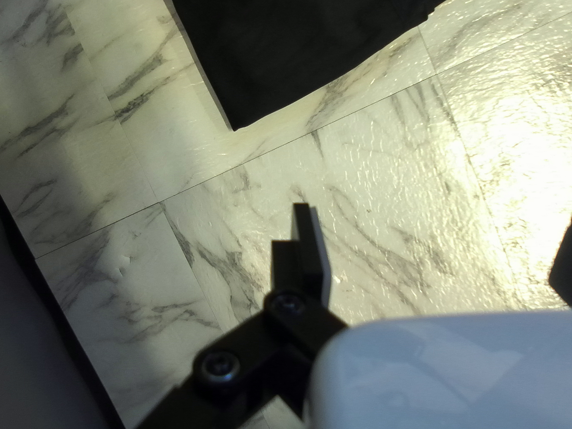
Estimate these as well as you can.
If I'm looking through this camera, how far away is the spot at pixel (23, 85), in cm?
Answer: 43.5
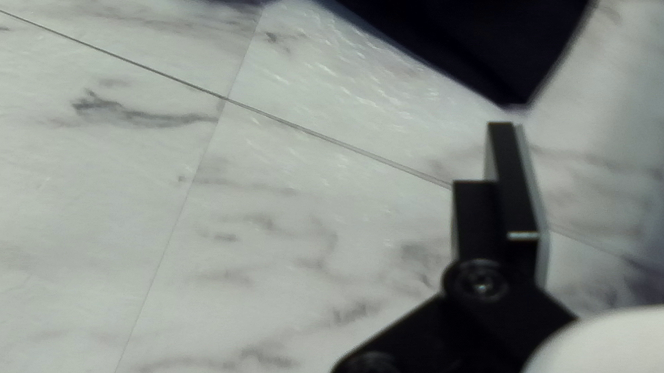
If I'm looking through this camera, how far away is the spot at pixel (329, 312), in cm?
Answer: 44.1
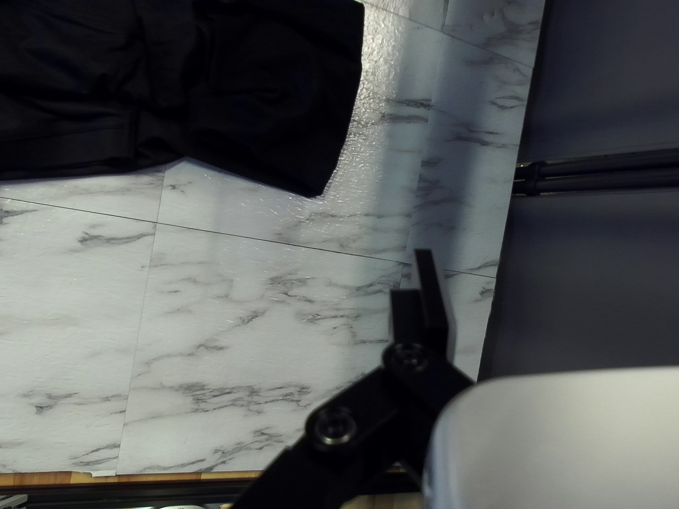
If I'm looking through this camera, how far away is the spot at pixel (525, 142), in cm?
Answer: 73.0
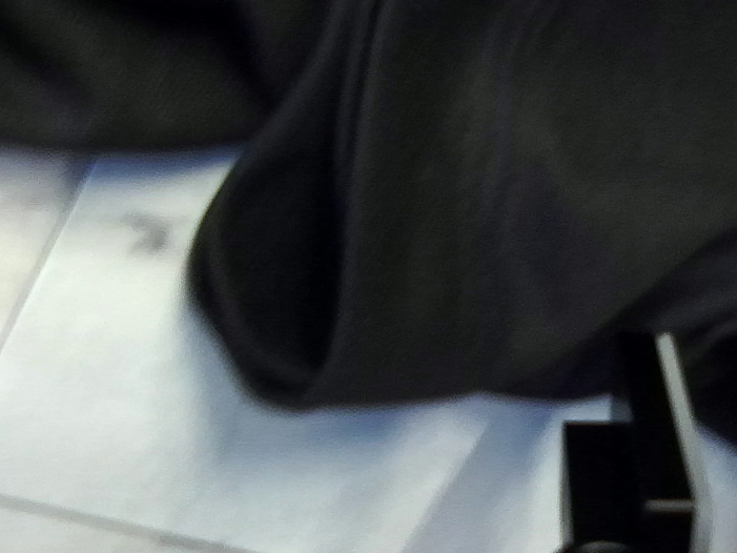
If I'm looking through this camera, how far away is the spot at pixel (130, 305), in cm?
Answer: 14.6
